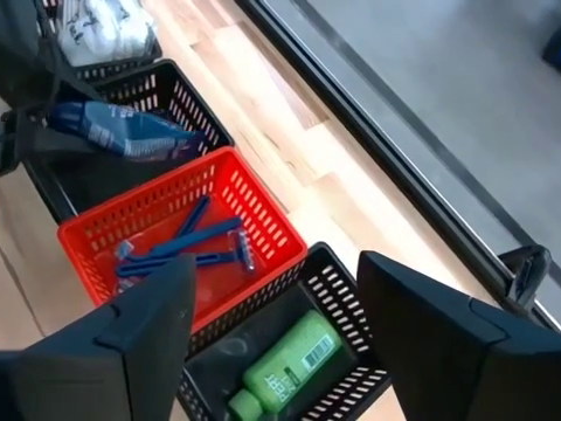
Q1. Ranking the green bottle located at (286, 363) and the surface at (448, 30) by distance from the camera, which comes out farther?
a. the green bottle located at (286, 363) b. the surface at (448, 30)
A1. b. the surface at (448, 30)

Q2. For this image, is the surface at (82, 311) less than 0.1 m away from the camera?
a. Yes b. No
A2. b. No

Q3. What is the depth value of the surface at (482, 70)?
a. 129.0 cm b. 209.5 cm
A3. b. 209.5 cm

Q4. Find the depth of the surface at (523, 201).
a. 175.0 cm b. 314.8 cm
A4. a. 175.0 cm

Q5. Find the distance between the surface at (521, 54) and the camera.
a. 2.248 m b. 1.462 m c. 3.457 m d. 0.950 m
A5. a. 2.248 m

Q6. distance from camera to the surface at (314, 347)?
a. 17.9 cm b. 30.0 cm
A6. b. 30.0 cm

